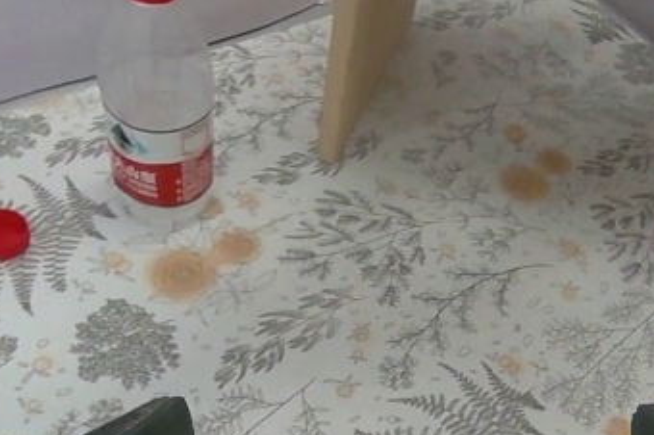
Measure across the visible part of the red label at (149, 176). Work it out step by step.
True size ≈ 5.8 cm
Edge pixels: (114, 176), (212, 176)
Size in the image = 212 − 114 = 98 px
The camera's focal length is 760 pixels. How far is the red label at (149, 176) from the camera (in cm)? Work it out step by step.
Distance from the camera = focal length × true size ÷ size in the image = 760 × 5.8 ÷ 98 = 45.0 cm
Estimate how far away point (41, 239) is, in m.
0.466
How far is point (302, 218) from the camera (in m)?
0.516
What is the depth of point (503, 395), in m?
0.469
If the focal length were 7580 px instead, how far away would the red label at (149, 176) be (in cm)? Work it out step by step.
Distance from the camera = focal length × true size ÷ size in the image = 7580 × 5.8 ÷ 98 = 448.6 cm
